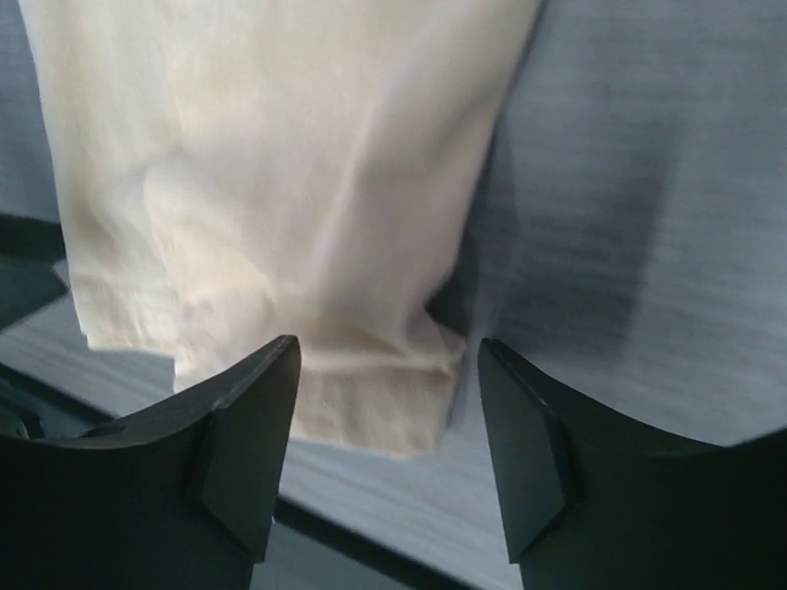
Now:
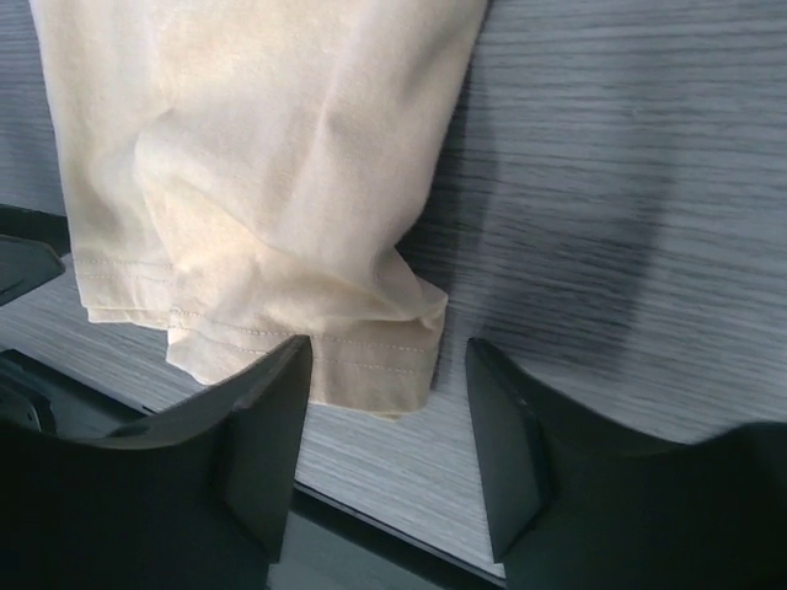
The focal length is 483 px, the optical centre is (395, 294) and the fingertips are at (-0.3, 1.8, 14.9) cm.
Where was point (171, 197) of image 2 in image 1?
[180, 232]
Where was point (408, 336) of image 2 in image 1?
[427, 381]
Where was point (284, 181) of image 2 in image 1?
[305, 231]
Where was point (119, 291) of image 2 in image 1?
[121, 319]
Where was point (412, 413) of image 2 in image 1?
[427, 453]
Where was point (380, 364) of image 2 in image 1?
[397, 406]
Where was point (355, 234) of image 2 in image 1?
[379, 288]
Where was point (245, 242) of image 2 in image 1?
[259, 283]
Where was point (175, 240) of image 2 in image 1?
[183, 274]
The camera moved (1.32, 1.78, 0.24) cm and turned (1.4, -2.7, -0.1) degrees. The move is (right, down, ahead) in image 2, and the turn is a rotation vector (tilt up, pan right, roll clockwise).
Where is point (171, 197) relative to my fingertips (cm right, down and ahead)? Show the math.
Same point in image 1: (180, 232)
Lens distortion: small
Corrected for the turn = (180, 232) rotated by (-1.4, 2.7, 0.1) degrees = (207, 245)
Parallax in y = 245 - 197 = 48 px
Pixels from centre = 245 - 294 = -49 px
Depth = (focal length * move down - pixels from centre * move ahead) / parallax = (483 * 1.78 - (-49) * 0.24) / 48 = (859.74 - (-11.76)) / 48 = 871.5 / 48 = 18.2 cm
Right of the camera = (x - centre x) * depth / focal length = (171 - 395) * 18.2 / 483 = -8.4 cm
Down from the camera = (y - centre y) * depth / focal length = (197 - 294) * 18.2 / 483 = -3.7 cm
From the fingertips = (right, down, depth) - fingertips = (-8.4, -3.7, 18.2) - (-0.3, 1.8, 14.9) = (-8.1, -5.5, 3.3) cm
If I closed now, would that point be between the fingertips? no
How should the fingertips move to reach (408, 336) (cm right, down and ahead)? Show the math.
Same point in image 1: (427, 381)
Lens distortion: small
Corrected for the turn = (427, 381) rotated by (-1.4, 2.7, 0.1) degrees = (450, 394)
Parallax in y = 394 - 336 = 58 px
Pixels from centre = 394 - 294 = 100 px
Depth = (focal length * move down - pixels from centre * move ahead) / parallax = (483 * 1.78 - 100 * 0.24) / 58 = (859.74 - 24) / 58 = 835.74 / 58 = 14.4 cm
Right of the camera = (x - centre x) * depth / focal length = (408 - 395) * 14.4 / 483 = 0.4 cm
Down from the camera = (y - centre y) * depth / focal length = (336 - 294) * 14.4 / 483 = 1.3 cm
From the fingertips = (right, down, depth) - fingertips = (0.4, 1.3, 14.4) - (-0.3, 1.8, 14.9) = (0.7, -0.5, -0.5) cm
If I closed now, would that point be between the fingertips? yes
